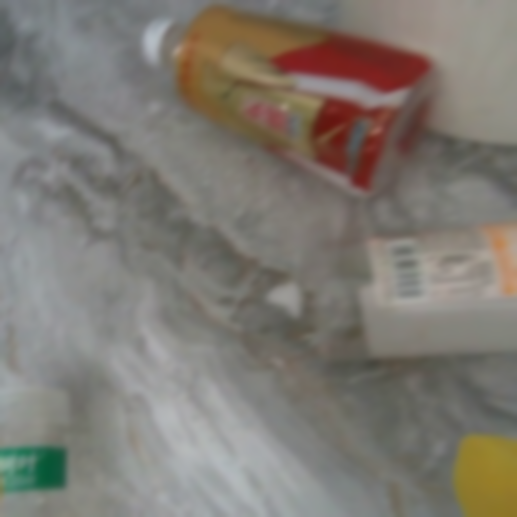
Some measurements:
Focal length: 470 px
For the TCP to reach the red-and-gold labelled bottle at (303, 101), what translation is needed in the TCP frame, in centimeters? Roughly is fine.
Right by 4 centimetres; up by 6 centimetres; forward by 18 centimetres.
